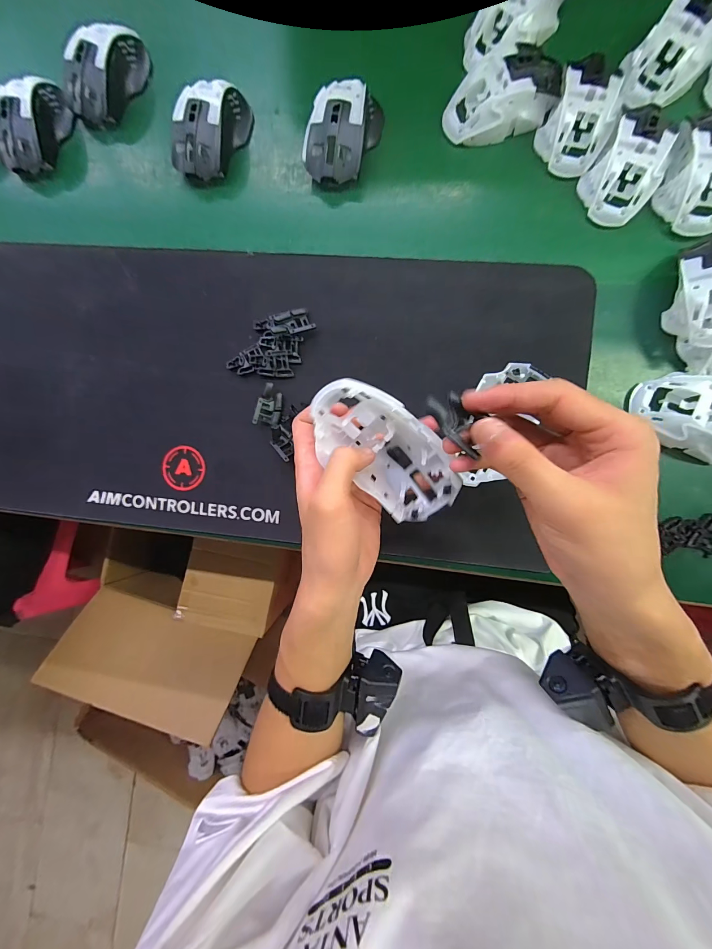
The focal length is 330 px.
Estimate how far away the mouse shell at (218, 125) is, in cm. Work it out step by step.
Opposite edges: (212, 79), (212, 183)
Actual size ≈ 11.2 cm
Size in pixels = 183 - 79 = 104 px
Distance from the camera = focal length · actual size / size in pixels = 330 · 11.2 / 104 = 35.5 cm
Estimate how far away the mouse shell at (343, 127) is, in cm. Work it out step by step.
Opposite edges: (358, 78), (328, 188)
Actual size ≈ 11.8 cm
Size in pixels = √((358 - 328)² + (188 - 78)²) = 114 px
Distance from the camera = focal length · actual size / size in pixels = 330 · 11.8 / 114 = 34.2 cm
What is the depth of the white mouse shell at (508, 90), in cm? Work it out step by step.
Opposite edges: (450, 98), (559, 98)
Actual size ≈ 10.8 cm
Size in pixels = 559 - 450 = 109 px
Distance from the camera = focal length · actual size / size in pixels = 330 · 10.8 / 109 = 32.7 cm
